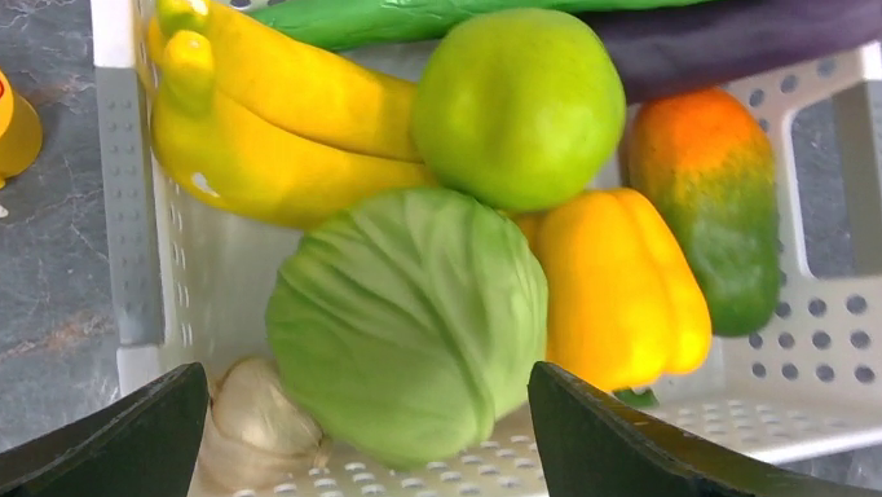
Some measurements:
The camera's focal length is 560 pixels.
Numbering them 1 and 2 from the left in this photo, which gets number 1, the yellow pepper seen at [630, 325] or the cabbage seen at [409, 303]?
the cabbage

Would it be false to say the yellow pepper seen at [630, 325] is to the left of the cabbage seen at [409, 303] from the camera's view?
yes

